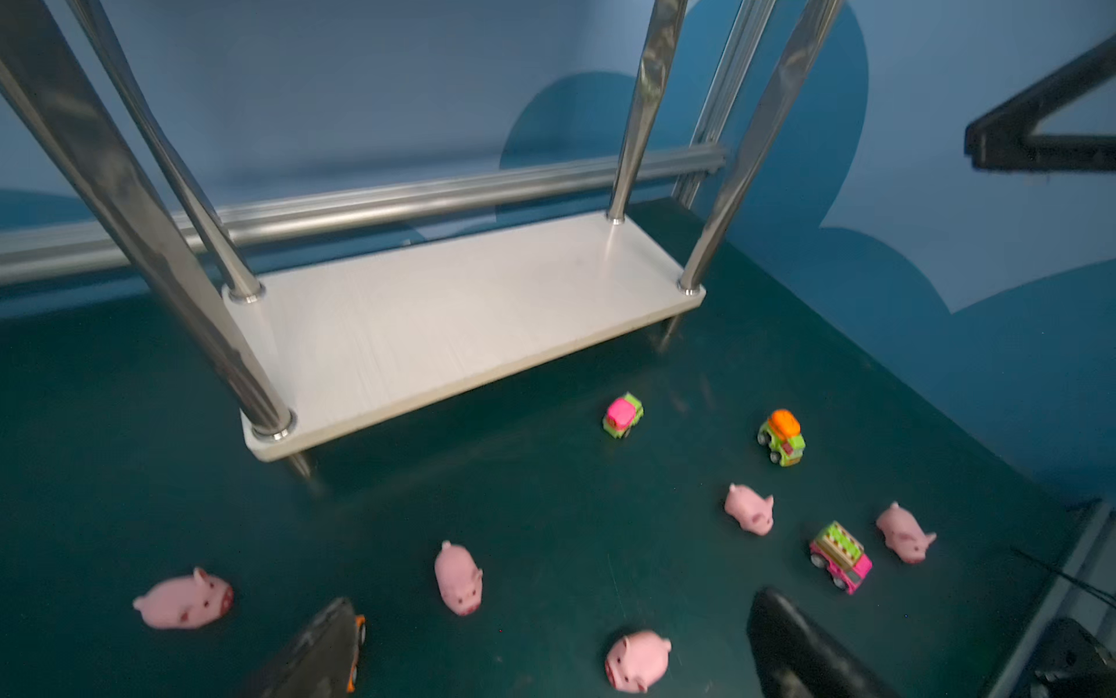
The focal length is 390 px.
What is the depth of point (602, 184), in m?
0.61
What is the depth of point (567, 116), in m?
0.56
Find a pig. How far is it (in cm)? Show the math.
Pixel: (183, 602)
Edge pixels: (173, 577), (196, 627)
Apparent span = √((196 - 173)² + (627 - 577)²) = 55 px
True span ≈ 3.5 cm
Depth = focal length × true span / apparent span = 390 × 3.5 / 55 = 24.8 cm
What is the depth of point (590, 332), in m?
0.41
